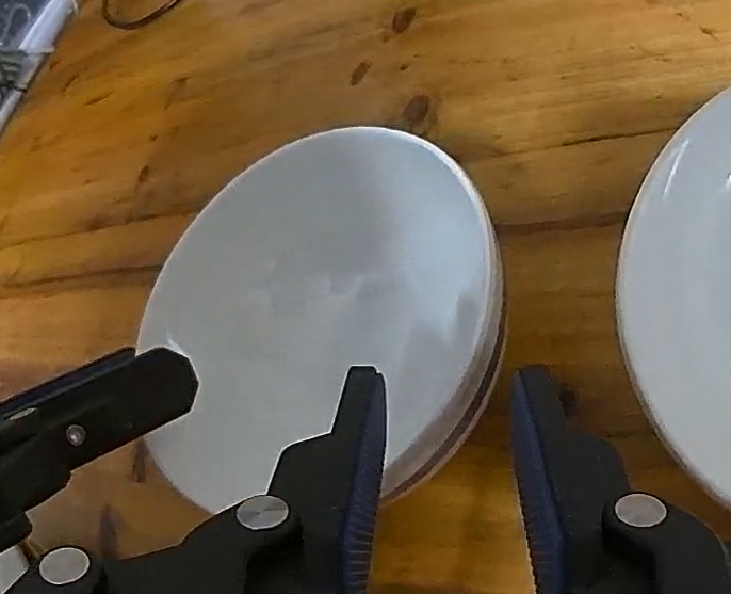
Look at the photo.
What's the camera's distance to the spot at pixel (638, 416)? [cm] 16.9 cm.
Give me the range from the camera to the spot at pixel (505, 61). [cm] 25.1 cm.
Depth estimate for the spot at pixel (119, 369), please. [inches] 6.3 in.
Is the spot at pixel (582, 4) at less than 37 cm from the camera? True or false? True.
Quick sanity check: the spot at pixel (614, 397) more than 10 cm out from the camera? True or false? True.
